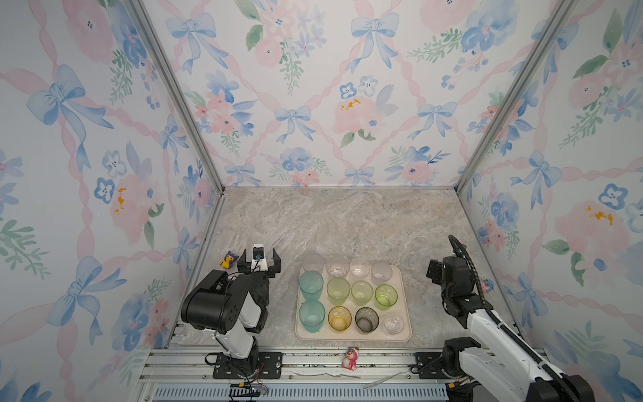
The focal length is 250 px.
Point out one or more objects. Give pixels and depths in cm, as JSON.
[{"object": "yellow amber cup", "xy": [340, 318], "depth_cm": 84.0}, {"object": "clear textured cup", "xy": [312, 263], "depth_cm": 94.8}, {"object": "clear smooth cup", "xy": [336, 268], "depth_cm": 96.1}, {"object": "clear cup", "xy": [399, 252], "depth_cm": 102.1}]
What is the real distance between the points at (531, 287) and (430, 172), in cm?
61.9
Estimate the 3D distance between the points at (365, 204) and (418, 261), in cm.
35.1
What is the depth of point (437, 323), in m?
0.843
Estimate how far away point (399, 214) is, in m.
1.151
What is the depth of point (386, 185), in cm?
128.5
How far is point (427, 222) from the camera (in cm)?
111.7
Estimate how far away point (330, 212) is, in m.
1.154
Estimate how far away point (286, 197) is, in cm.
121.5
